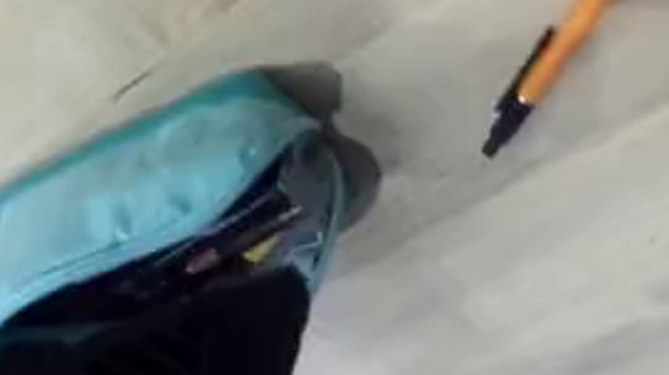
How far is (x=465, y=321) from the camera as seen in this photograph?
1.499 ft

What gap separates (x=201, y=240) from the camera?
426 millimetres

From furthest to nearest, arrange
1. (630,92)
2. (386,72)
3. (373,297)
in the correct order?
(373,297) → (386,72) → (630,92)

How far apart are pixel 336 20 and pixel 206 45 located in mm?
65

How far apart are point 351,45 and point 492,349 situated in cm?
17.2

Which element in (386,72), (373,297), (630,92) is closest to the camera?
(630,92)

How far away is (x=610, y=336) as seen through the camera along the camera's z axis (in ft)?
1.422

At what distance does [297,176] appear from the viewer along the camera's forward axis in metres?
0.398

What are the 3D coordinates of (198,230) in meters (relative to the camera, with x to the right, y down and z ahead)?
(-0.052, 0.017, 0.371)

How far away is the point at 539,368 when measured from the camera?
456 millimetres

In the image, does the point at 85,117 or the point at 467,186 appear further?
the point at 85,117

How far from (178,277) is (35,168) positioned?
11.1cm

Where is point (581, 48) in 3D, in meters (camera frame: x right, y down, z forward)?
(0.104, -0.059, 0.373)

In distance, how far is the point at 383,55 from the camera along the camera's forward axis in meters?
0.404

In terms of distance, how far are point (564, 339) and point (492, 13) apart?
6.71 inches

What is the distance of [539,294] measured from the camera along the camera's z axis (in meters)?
0.435

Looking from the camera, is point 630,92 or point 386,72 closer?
point 630,92

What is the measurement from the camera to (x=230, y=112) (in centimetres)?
40.2

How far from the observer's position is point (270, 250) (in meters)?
0.421

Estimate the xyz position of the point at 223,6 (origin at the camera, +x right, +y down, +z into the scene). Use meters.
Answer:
(-0.047, -0.080, 0.420)

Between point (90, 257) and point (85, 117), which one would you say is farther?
point (85, 117)

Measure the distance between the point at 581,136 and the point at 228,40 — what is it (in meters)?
0.165

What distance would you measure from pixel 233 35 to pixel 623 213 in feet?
0.637
